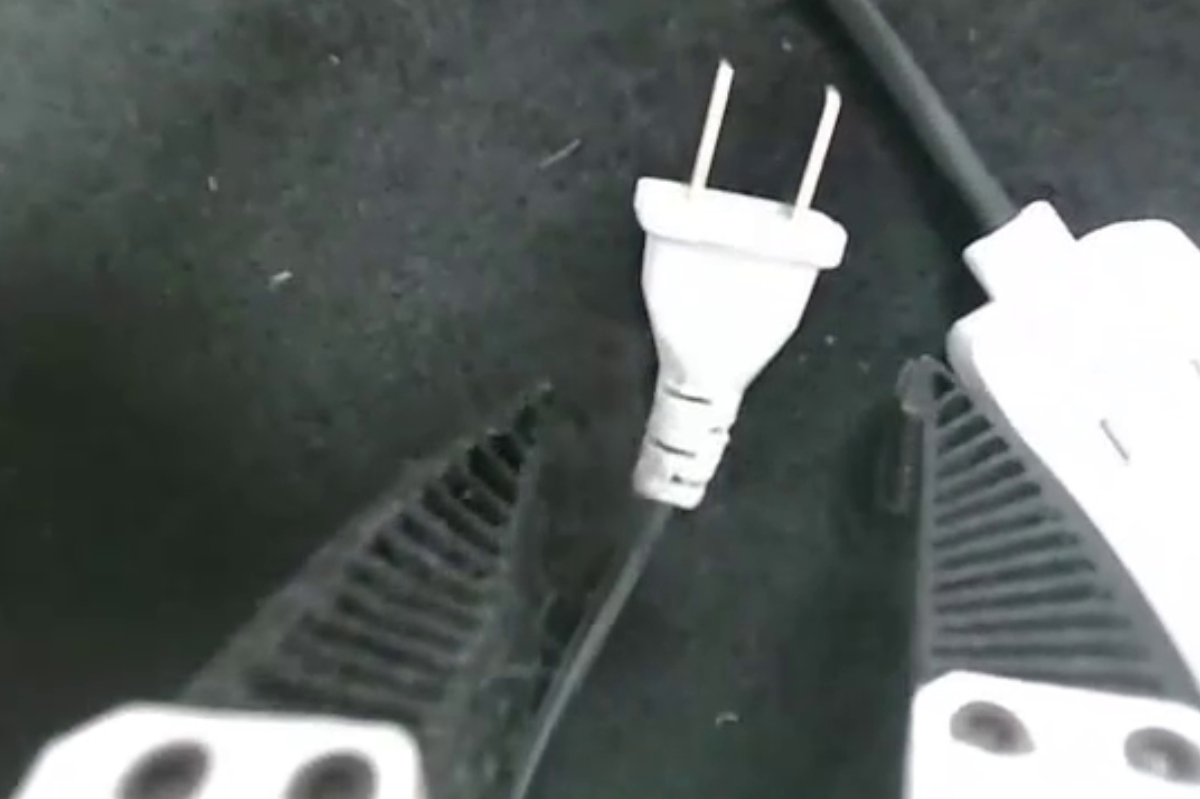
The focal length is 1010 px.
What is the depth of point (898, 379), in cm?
12.5
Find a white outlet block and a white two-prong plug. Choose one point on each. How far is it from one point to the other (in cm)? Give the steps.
White outlet block: at (1189, 397), depth ≈ 11.0 cm
White two-prong plug: at (730, 274), depth ≈ 11.4 cm
Difference in the image plane ≈ 5.1 cm
Depth difference = 11.4 - 11.0 = 0.4 cm
Distance = √(difference in the image plane² + depth difference²) = √(5.1² + 0.4²) = 5.1 cm
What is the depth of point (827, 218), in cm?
11.8
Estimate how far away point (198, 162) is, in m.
0.125
